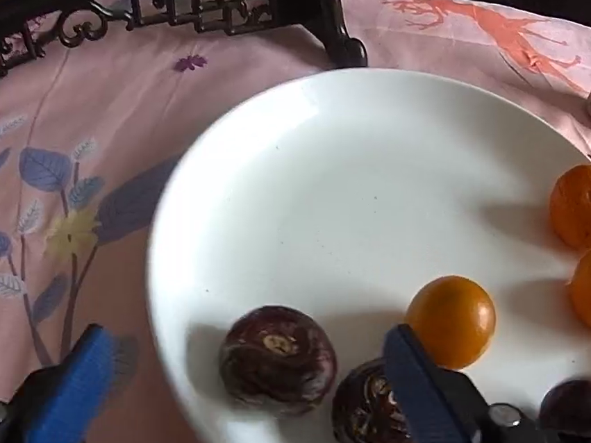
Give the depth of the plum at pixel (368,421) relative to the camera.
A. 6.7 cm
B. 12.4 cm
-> B
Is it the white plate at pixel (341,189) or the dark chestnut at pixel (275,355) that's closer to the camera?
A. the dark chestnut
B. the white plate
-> A
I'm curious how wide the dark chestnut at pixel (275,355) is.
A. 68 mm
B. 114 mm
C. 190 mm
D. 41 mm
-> D
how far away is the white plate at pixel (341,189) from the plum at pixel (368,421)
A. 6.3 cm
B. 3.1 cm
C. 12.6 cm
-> C
